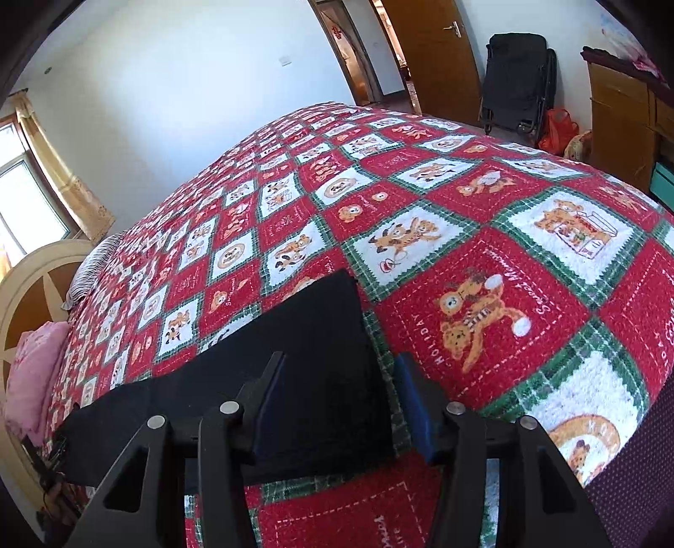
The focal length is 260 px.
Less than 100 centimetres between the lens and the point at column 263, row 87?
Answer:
nope
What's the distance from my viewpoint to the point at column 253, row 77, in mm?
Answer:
About 1558 millimetres.
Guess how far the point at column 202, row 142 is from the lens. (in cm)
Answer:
About 179.0 centimetres.
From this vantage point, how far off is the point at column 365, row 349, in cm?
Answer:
I'd say 13.9 centimetres.
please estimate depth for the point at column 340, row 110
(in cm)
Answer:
The camera is 78.1 centimetres from the point at column 340, row 110.
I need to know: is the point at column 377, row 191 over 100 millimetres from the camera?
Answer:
yep
